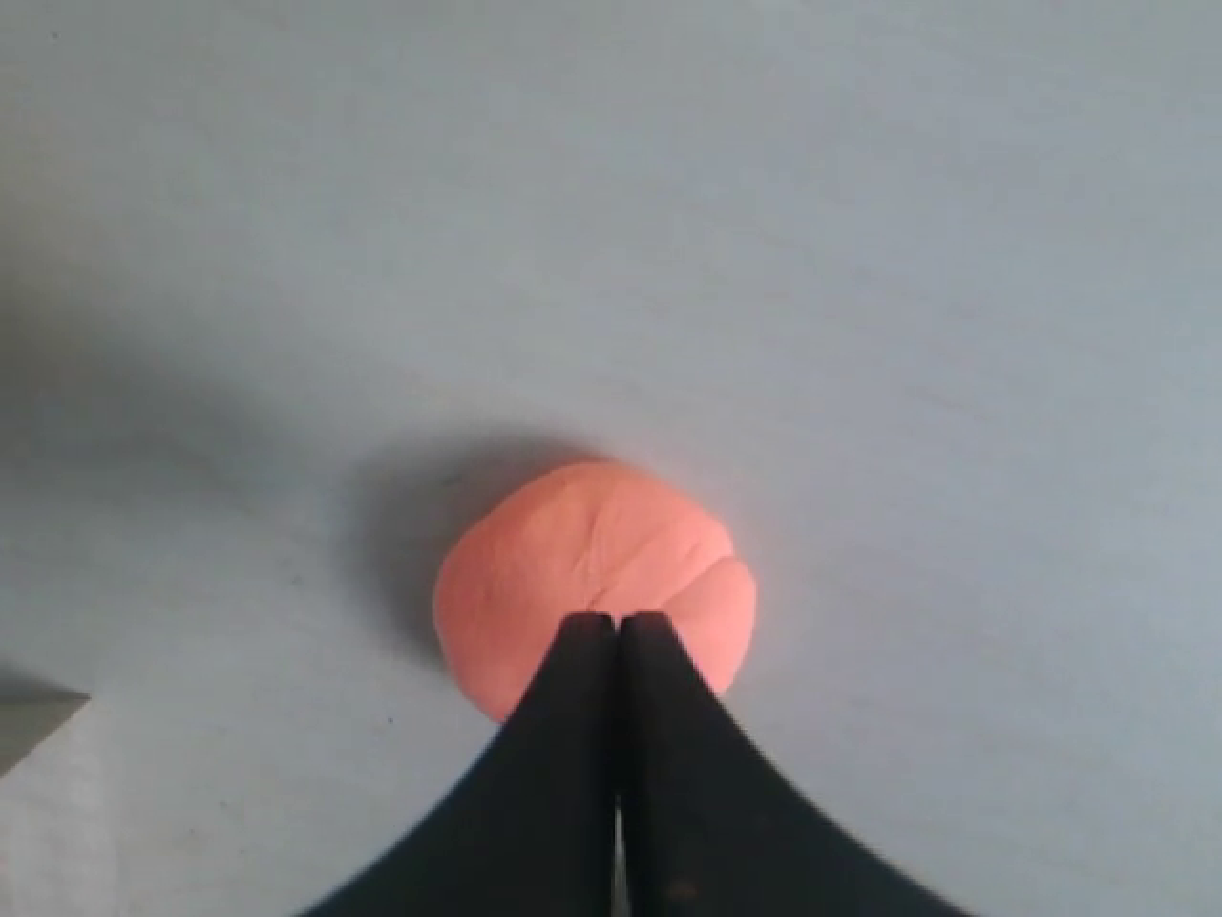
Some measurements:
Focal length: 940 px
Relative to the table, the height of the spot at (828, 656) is 0 centimeters.
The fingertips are 4 centimeters off the table.
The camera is 15 centimeters above the table.
